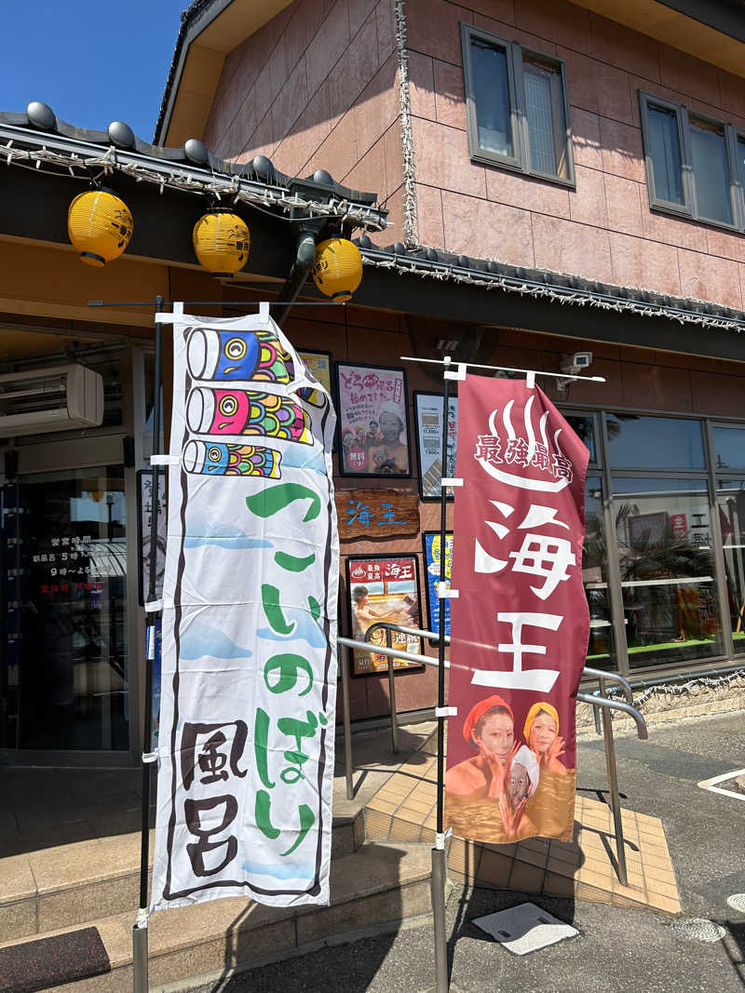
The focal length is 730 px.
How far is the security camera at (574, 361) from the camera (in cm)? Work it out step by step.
Edge pixels: (560, 363), (592, 363)
True size ≈ 29.7 cm
Size in the image = 592 − 560 = 32 px
Distance from the camera = focal length × true size ÷ size in the image = 730 × 29.7 ÷ 32 = 677.5 cm
